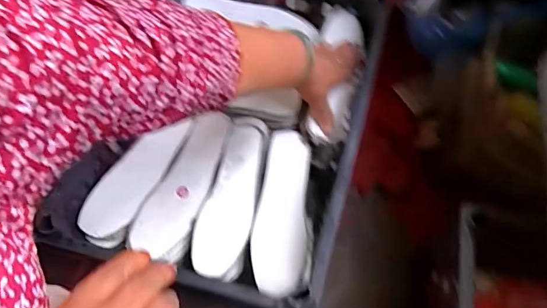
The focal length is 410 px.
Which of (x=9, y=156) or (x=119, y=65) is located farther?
(x=119, y=65)

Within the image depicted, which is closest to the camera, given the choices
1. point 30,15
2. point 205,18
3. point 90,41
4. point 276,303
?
point 30,15

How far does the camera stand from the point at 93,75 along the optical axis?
249 millimetres

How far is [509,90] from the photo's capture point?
0.626m

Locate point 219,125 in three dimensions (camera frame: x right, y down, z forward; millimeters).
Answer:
(-80, -42, 601)

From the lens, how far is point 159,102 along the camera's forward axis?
12.43 inches

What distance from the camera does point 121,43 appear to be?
0.271 metres

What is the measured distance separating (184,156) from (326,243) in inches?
9.64

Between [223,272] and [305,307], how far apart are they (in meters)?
0.124

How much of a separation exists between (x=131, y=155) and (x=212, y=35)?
0.954ft

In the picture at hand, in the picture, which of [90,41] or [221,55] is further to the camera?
[221,55]

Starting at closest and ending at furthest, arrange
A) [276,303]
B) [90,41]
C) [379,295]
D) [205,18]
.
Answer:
1. [90,41]
2. [205,18]
3. [276,303]
4. [379,295]

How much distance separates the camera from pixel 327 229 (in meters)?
0.466

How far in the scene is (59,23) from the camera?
23.3 centimetres

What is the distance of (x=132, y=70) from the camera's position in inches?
10.93

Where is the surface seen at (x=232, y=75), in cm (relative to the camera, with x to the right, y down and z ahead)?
(-3.9, -7.3, 37.7)

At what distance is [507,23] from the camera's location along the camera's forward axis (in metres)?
0.599

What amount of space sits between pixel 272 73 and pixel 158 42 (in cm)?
21.4

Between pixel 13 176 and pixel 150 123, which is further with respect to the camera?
pixel 150 123

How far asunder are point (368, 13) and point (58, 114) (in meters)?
0.512

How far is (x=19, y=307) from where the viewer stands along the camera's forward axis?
0.228m

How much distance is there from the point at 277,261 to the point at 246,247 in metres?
0.047

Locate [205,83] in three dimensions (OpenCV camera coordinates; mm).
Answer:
(-59, -62, 353)
